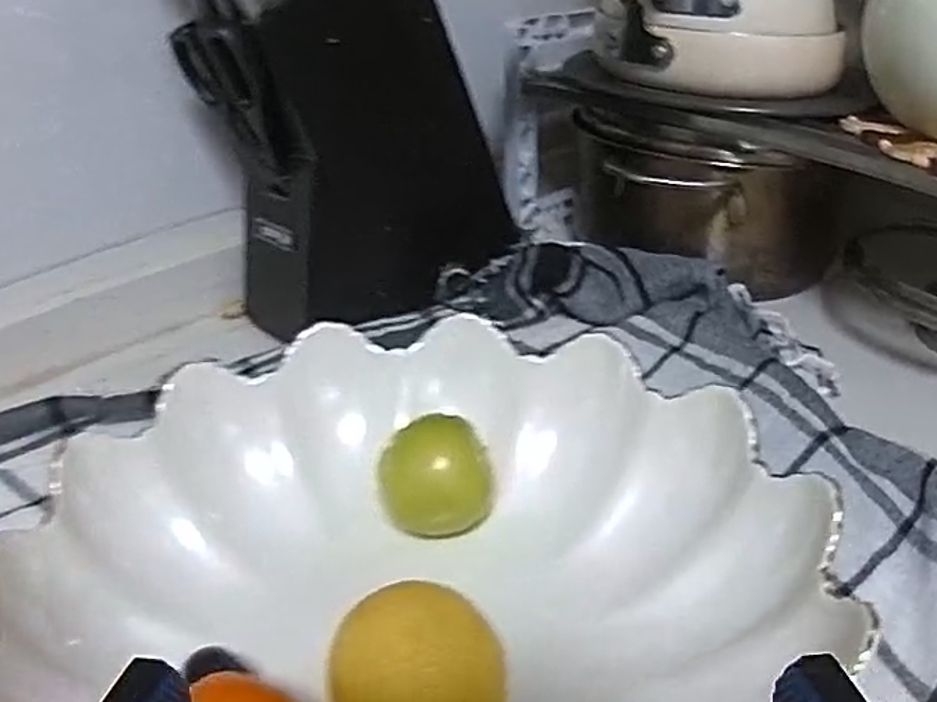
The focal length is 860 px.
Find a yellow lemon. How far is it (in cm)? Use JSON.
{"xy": [416, 674], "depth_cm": 23.4}
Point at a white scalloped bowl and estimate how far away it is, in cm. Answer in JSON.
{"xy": [609, 449], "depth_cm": 35.0}
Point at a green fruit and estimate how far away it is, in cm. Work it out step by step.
Location: (435, 477)
Edge pixels: (435, 414), (435, 538)
Span in the image = 538 − 414 = 124 px
True span ≈ 4.9 cm
Distance from the camera = focal length × true span / span in the image = 860 × 4.9 / 124 = 34.0 cm
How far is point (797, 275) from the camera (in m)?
0.546
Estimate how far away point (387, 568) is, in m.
0.340
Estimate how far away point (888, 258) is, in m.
0.495
